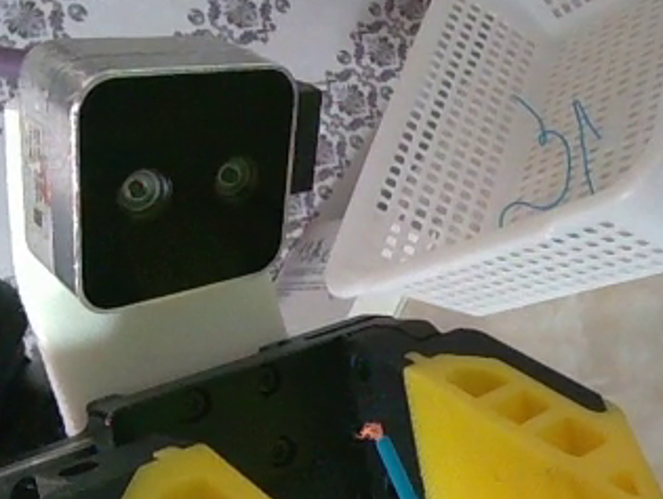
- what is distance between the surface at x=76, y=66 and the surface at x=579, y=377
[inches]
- They're about 14.9 inches apart.
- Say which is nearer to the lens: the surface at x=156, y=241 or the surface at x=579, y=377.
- The surface at x=156, y=241 is closer.
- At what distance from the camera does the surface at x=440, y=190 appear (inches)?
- Around 23.2 inches.
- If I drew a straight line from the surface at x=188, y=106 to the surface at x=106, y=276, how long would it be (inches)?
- Looks like 1.3 inches.
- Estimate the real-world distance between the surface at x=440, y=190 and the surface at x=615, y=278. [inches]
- Somewhere around 6.7 inches.
